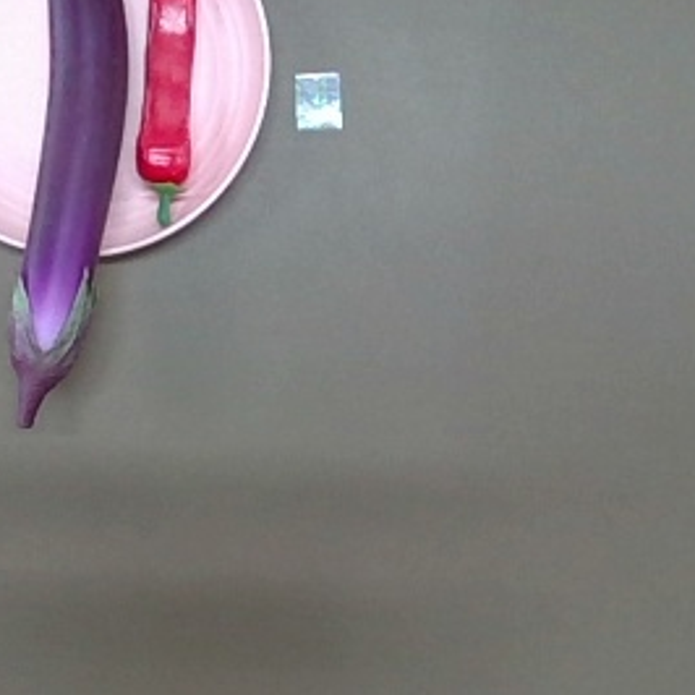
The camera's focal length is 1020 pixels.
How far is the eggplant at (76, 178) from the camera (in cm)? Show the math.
True span ≈ 3.6 cm
Endpoints: (37, 174), (112, 182)
Apparent span = sqrt((112 - 37)^2 + (182 - 174)^2) = 75 px
Distance = focal length * true span / apparent span = 1020 * 3.6 / 75 = 49.0 cm
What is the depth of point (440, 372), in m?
0.557
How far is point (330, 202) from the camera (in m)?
0.550
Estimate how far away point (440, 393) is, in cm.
55.8
